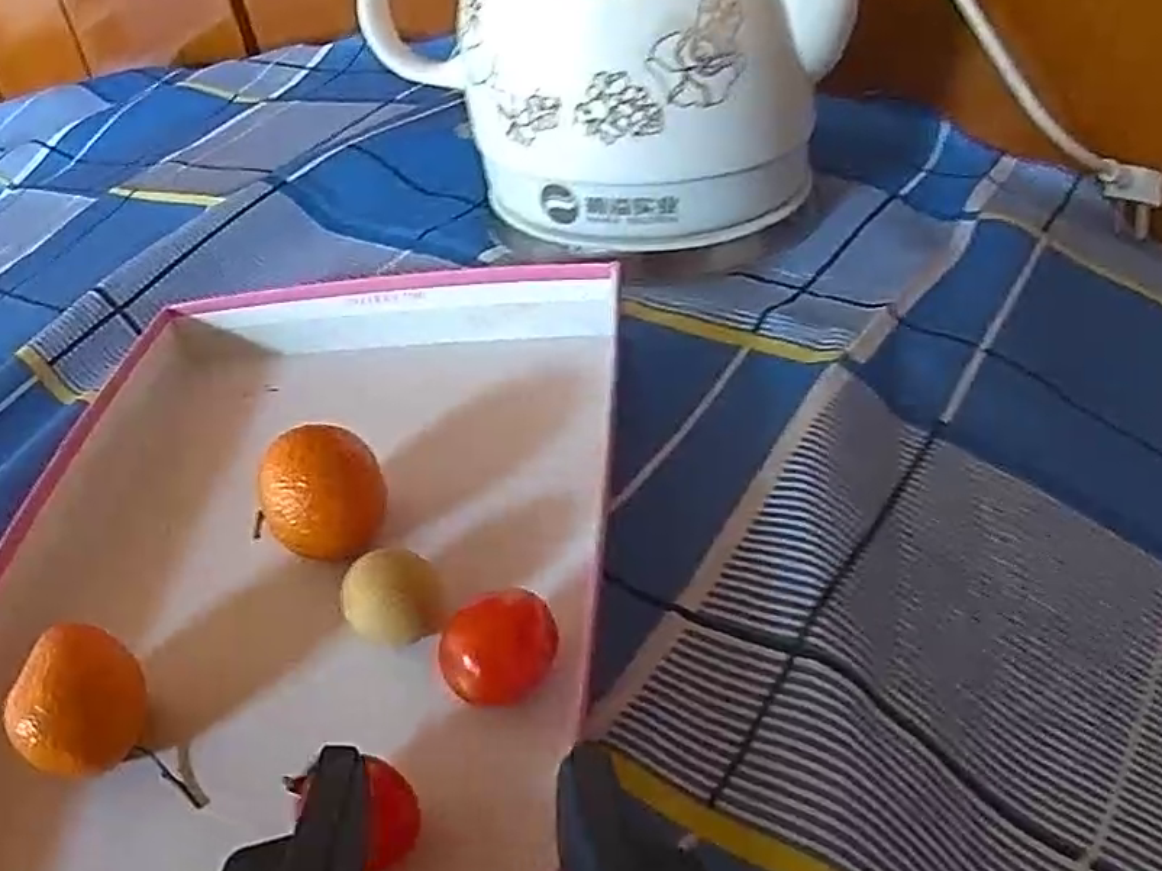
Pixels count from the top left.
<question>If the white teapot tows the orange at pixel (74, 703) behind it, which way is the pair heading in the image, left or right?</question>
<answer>right</answer>
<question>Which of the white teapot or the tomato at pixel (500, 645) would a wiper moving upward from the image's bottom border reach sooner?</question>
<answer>the tomato</answer>
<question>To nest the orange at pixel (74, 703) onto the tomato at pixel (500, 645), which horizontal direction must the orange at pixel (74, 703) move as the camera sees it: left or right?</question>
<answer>right</answer>
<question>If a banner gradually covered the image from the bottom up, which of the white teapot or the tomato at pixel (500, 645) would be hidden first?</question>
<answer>the tomato</answer>
